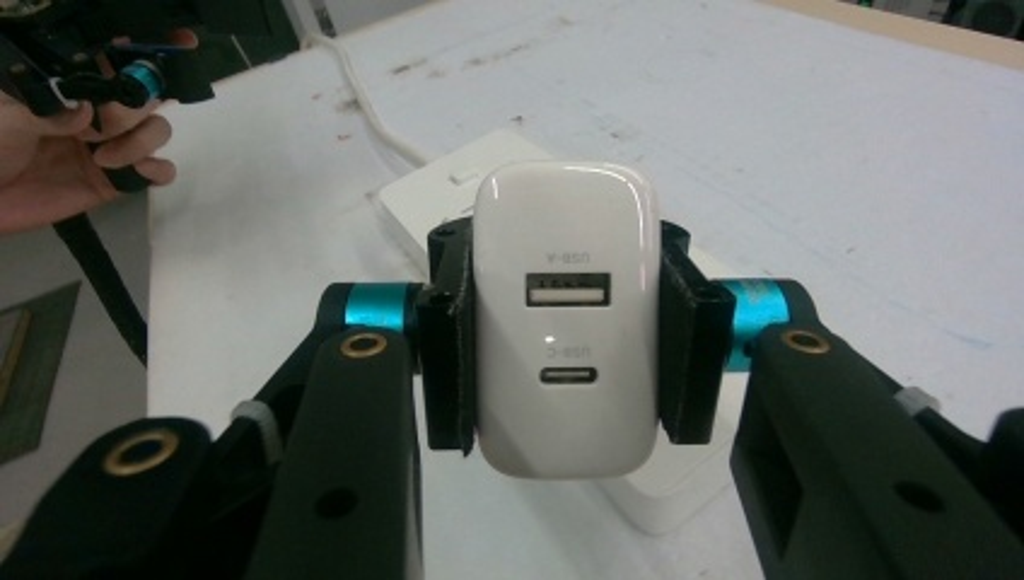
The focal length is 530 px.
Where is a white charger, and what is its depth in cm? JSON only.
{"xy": [566, 225], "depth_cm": 9.5}
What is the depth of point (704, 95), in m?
0.349
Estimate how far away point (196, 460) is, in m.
0.057
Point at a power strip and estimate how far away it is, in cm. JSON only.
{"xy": [667, 489], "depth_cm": 14.9}
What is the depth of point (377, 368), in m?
0.071
